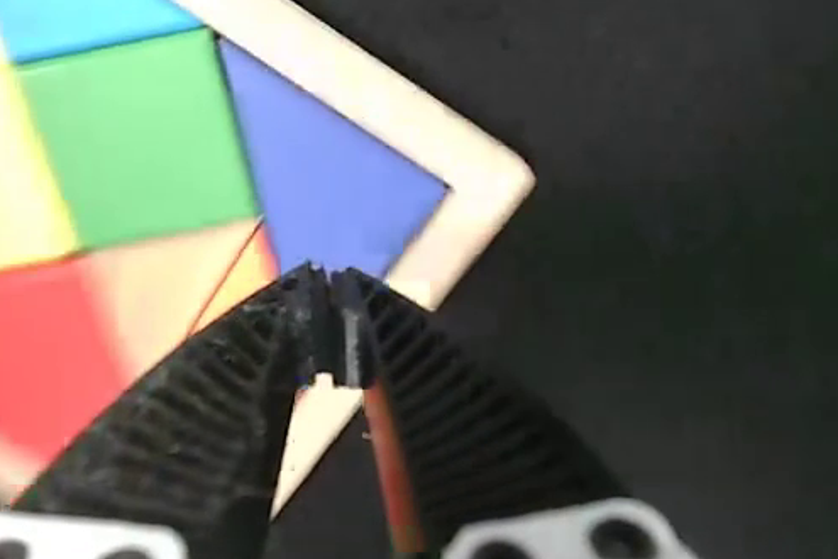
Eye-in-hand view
(1) How far does the camera sit from the red triangle?
Solution: about 6.2 inches
(2) Does the green square measure wider than 0.7 inches across? True or false?
Solution: true
(3) How far does the red triangle at pixel (4,351) sit from the green square at pixel (136,119)?
Solution: about 2.3 inches
(4) Range to the green square?
Solution: about 5.6 inches
